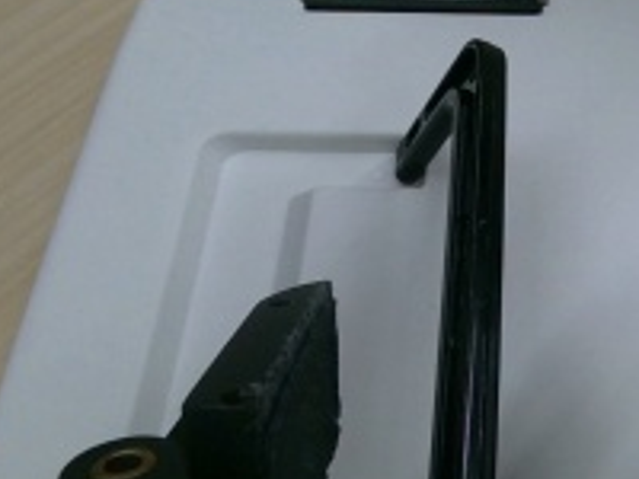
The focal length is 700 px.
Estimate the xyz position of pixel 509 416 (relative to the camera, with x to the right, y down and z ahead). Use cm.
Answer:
(4.1, 3.9, 14.5)

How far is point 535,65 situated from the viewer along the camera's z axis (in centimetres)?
18.6

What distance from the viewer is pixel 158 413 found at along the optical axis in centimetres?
16.6

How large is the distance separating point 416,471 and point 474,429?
0.05 m

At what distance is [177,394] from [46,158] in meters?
0.11

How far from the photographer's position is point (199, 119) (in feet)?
0.65

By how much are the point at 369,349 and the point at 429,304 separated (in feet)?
0.06

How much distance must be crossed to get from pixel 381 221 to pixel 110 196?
72 mm

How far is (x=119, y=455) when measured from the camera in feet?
0.24

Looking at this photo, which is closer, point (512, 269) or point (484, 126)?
point (484, 126)

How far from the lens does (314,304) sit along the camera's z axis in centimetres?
9.5

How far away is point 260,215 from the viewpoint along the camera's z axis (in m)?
0.19

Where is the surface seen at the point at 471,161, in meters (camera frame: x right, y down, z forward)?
(0.028, -0.014, 0.126)

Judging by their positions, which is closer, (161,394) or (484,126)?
(484,126)

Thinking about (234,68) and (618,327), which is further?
(234,68)

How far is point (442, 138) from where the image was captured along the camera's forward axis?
0.16 m

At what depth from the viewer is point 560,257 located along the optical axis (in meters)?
0.16

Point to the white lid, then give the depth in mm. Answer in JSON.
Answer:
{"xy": [621, 161], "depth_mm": 167}
